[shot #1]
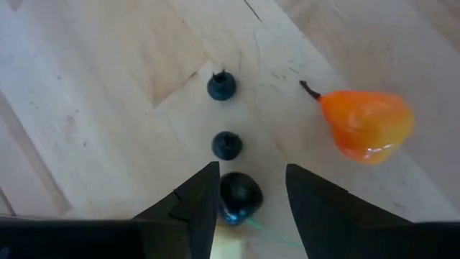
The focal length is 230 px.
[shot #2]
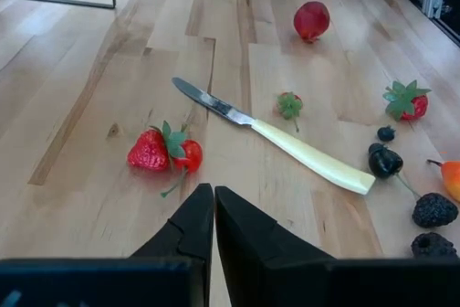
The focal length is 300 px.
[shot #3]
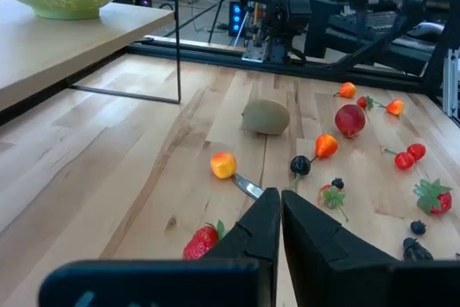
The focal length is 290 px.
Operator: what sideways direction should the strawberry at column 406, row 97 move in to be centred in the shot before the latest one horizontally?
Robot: Left.
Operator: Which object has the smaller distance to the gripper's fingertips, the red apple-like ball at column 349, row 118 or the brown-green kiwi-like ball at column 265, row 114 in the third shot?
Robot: The brown-green kiwi-like ball.
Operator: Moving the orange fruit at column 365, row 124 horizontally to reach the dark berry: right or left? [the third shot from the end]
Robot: Left.
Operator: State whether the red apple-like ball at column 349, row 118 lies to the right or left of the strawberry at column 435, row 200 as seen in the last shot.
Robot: Left.
